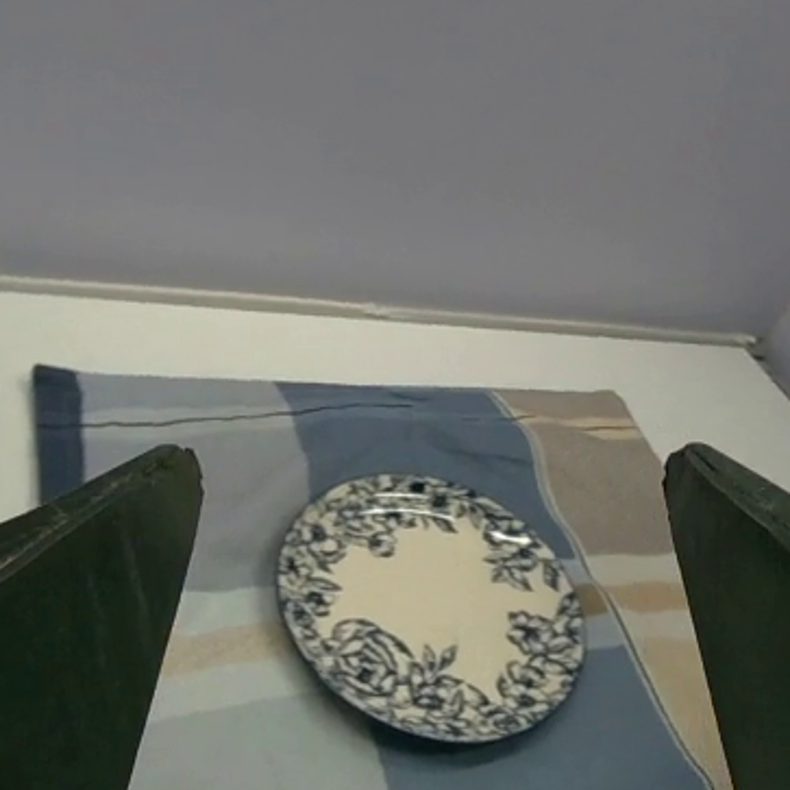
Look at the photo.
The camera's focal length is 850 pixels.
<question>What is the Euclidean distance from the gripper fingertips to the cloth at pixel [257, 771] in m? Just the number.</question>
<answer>0.381</answer>
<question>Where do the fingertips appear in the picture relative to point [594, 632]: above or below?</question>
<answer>above</answer>
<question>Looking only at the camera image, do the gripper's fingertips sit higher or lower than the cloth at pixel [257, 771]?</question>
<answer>higher</answer>
